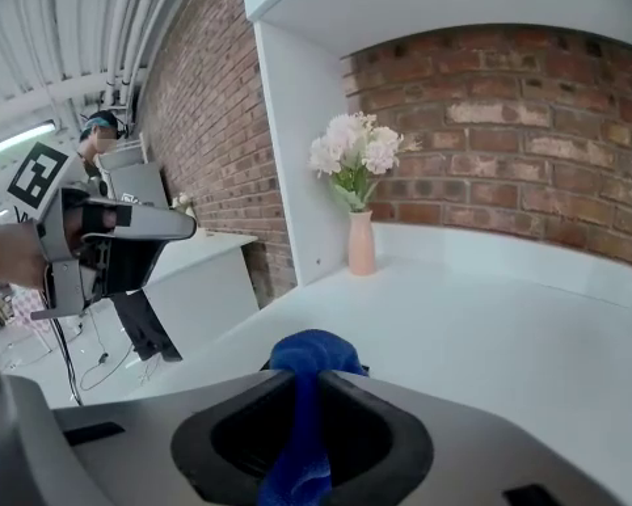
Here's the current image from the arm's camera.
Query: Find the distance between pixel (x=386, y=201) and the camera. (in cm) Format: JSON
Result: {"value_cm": 53.4}
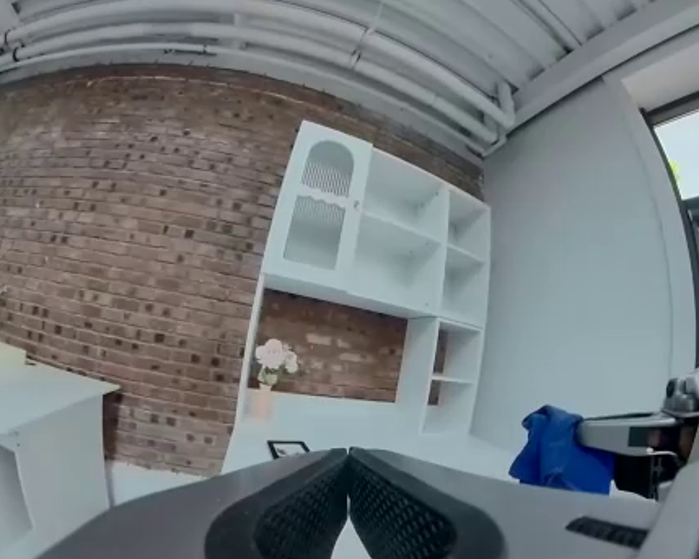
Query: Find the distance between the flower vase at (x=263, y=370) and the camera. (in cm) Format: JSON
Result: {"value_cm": 77.6}
